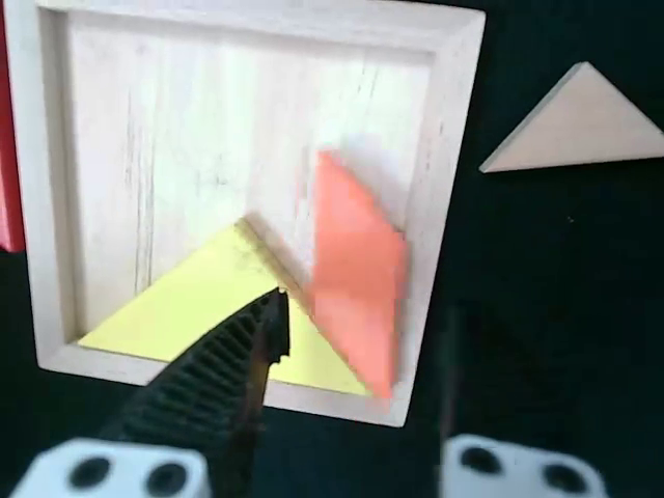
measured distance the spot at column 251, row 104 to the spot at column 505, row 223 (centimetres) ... 7.9
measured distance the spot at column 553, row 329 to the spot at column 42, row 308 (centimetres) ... 16.1
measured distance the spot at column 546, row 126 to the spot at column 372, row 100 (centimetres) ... 4.5
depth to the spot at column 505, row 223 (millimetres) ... 134
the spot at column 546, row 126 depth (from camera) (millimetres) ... 123
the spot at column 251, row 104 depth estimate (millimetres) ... 129
